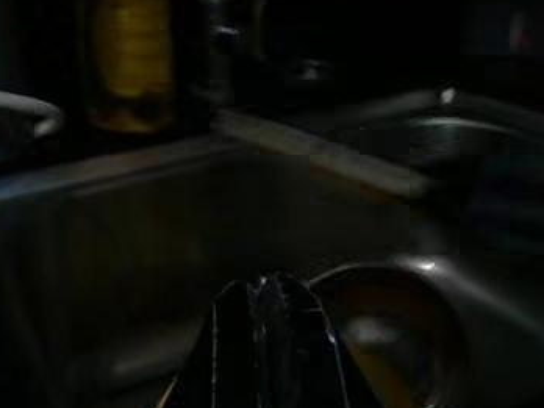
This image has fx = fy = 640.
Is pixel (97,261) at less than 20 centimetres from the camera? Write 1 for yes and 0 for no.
0
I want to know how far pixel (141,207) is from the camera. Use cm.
52.3 centimetres
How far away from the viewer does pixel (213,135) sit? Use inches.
22.1 inches
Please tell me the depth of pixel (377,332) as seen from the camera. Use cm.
52.5 centimetres
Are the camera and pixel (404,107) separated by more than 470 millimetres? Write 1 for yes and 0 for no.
1
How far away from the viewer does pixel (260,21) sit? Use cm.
54.5 centimetres
